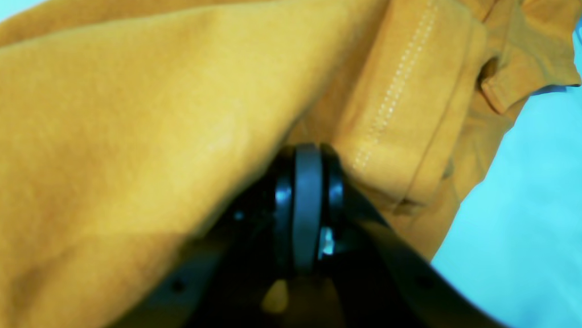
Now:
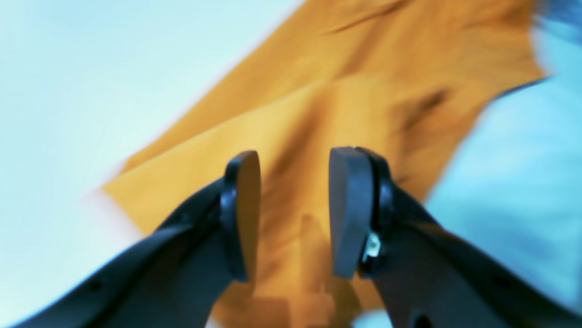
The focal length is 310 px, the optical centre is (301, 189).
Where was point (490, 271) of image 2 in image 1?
on the gripper
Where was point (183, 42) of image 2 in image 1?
out of view
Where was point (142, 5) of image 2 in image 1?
out of view
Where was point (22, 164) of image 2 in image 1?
out of view
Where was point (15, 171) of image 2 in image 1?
out of view
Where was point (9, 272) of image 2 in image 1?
out of view
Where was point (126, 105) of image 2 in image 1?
out of view
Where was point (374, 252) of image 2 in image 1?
on the gripper
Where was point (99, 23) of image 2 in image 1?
out of view
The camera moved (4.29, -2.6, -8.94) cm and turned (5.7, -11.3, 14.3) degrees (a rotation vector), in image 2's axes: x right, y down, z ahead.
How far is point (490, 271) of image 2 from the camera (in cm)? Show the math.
Same point in image 1: it moves with the camera, so can't triangulate
Depth ≈ 6.2 cm
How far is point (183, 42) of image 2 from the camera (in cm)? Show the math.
Same point in image 1: out of view, so can't triangulate
Depth ≈ 22.1 cm
